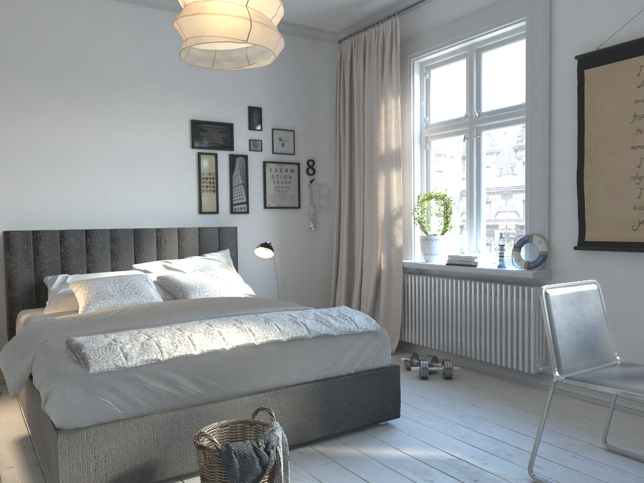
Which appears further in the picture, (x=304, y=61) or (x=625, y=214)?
(x=304, y=61)

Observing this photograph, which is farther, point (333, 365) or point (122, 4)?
point (122, 4)

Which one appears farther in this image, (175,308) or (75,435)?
(175,308)

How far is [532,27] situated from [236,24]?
8.58 ft

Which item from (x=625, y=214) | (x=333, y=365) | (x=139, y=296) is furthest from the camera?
(x=139, y=296)

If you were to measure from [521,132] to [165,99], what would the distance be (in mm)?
2686

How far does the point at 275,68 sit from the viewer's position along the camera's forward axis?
4917 mm

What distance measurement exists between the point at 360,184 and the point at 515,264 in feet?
4.93

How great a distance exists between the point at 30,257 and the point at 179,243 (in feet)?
3.40

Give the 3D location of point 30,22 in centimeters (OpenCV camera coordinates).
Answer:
(-202, -159, 387)

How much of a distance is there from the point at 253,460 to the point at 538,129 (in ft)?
8.89

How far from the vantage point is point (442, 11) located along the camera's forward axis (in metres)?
4.18

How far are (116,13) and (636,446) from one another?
4336mm

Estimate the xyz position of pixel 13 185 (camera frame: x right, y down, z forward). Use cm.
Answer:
(-213, -46, 385)

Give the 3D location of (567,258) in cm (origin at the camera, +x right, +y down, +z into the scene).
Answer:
(150, 4, 340)

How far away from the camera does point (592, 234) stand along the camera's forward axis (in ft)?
10.6

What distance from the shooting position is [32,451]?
105 inches

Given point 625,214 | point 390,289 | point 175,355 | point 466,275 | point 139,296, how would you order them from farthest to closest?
point 390,289
point 466,275
point 139,296
point 625,214
point 175,355

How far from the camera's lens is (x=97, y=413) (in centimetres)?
211

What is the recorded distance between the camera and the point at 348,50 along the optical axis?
481 cm

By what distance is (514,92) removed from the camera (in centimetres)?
382

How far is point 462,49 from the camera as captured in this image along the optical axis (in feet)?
13.5

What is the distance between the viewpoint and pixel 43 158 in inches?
155
